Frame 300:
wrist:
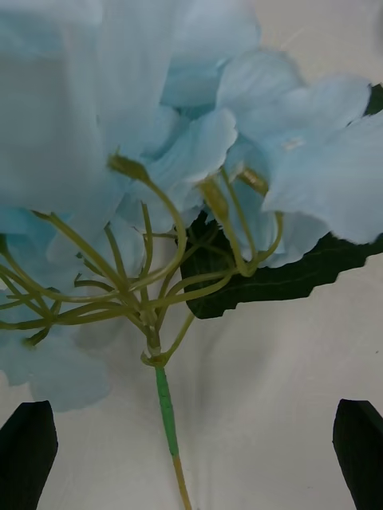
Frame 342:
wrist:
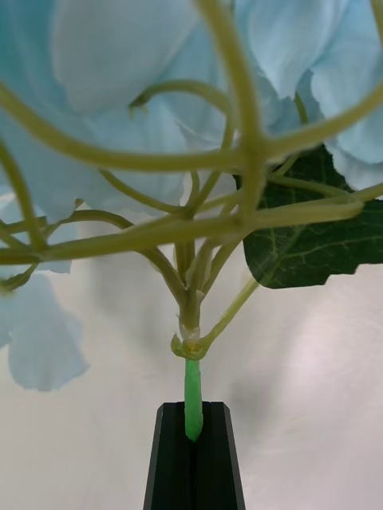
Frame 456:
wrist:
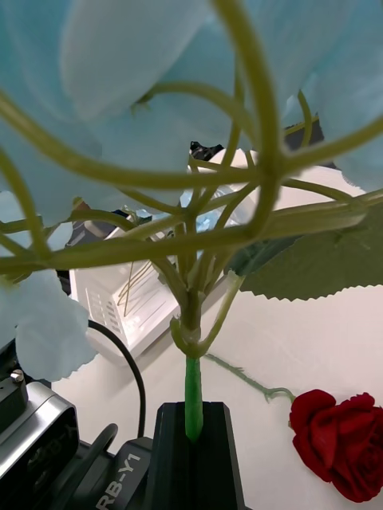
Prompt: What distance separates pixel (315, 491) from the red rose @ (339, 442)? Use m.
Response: 0.080 m

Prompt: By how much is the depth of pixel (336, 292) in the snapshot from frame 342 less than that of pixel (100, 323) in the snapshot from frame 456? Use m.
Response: 0.467 m

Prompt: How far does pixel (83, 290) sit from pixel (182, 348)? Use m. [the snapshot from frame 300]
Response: 0.051 m

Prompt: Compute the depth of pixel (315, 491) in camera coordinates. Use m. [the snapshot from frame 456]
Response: 0.296 m

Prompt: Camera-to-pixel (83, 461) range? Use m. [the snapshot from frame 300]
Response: 0.159 m

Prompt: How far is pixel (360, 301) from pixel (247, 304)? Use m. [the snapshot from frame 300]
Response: 0.048 m

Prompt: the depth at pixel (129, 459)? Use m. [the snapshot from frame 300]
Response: 0.158 m

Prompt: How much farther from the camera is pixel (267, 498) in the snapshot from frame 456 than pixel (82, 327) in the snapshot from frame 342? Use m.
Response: 0.181 m

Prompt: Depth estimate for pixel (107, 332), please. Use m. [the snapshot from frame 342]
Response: 0.135 m

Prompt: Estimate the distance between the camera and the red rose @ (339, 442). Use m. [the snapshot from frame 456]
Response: 0.258 m

